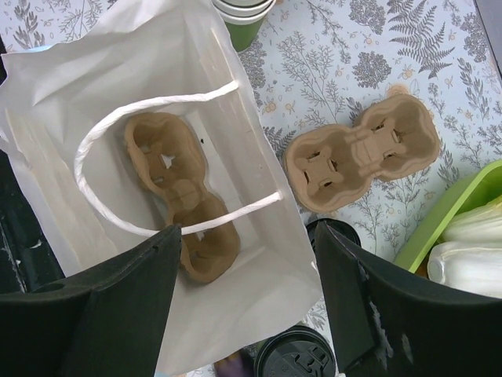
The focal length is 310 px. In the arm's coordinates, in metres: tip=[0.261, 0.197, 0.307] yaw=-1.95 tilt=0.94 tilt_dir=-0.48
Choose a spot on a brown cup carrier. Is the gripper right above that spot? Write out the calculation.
Brown cup carrier: at (333, 161)
Spot straight below the gripper: (224, 218)
Error right in the picture ~ 0.153 m
Error up in the picture ~ 0.081 m
Picture right, in the arm's axes = (cos(yaw), sin(yaw)) = (cos(-1.95), sin(-1.95)) = (-0.370, -0.929)
Picture up, in the arm's axes = (-sin(yaw), cos(yaw)) = (0.929, -0.370)
Move = error right * picture right + error up * picture up = 0.153 * (-0.370, -0.929) + 0.081 * (0.929, -0.370) = (0.019, -0.172) m
New position = tip + move = (0.261, 0.197) + (0.019, -0.172) = (0.280, 0.025) m
Distance to move = sqrt(0.019**2 + (-0.172)**2) = 0.173 m
Lined up (within 0.02 m)? 0.173 >= 0.02, so no
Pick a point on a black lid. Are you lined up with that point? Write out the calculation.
Black lid: at (299, 353)
Spot straight below the gripper: (224, 218)
Error right in the picture ~ 0.076 m
Error up in the picture ~ -0.141 m
Picture right, in the arm's axes = (cos(yaw), sin(yaw)) = (cos(-1.95), sin(-1.95)) = (-0.370, -0.929)
Picture up, in the arm's axes = (-sin(yaw), cos(yaw)) = (0.929, -0.370)
Move = error right * picture right + error up * picture up = 0.076 * (-0.370, -0.929) + (-0.141) * (0.929, -0.370) = (-0.159, -0.018) m
New position = tip + move = (0.261, 0.197) + (-0.159, -0.018) = (0.102, 0.179) m
Distance to move = sqrt((-0.159)**2 + (-0.018)**2) = 0.160 m
Lined up (within 0.02 m)? 0.160 >= 0.02, so no
